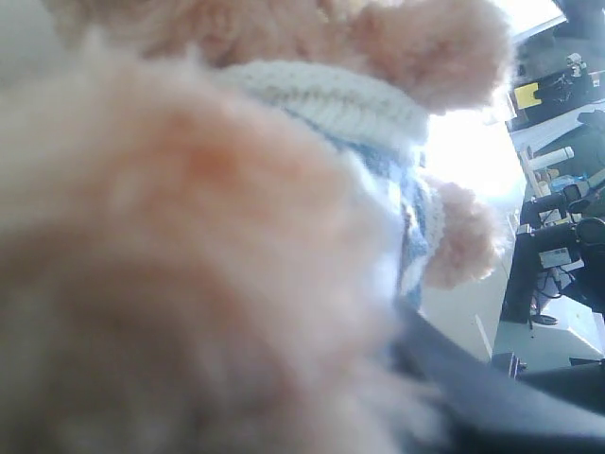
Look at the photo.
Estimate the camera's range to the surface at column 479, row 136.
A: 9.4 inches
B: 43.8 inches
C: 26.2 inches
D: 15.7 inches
B
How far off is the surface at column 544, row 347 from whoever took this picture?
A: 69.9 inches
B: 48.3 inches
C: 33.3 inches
B
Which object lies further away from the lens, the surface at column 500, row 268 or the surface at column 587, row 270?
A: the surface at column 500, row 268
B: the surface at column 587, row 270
B
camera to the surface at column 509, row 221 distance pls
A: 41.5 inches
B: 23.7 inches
A
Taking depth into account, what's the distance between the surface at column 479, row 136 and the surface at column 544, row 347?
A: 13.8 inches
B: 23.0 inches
B
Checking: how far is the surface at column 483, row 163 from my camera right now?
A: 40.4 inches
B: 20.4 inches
A
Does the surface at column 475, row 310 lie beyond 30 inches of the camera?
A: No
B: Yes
A
